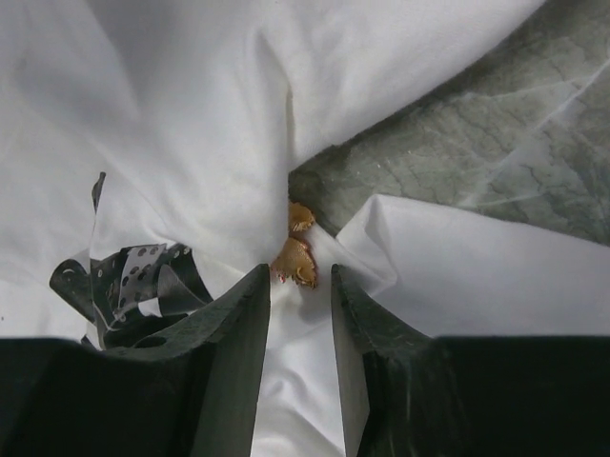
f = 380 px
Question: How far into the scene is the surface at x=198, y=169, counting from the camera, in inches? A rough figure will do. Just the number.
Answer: 5

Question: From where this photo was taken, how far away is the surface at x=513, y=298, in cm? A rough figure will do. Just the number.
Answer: 12

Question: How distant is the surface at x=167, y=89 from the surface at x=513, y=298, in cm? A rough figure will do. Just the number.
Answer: 15

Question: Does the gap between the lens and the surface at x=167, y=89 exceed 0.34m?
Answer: No

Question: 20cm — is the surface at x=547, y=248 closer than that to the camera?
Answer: Yes

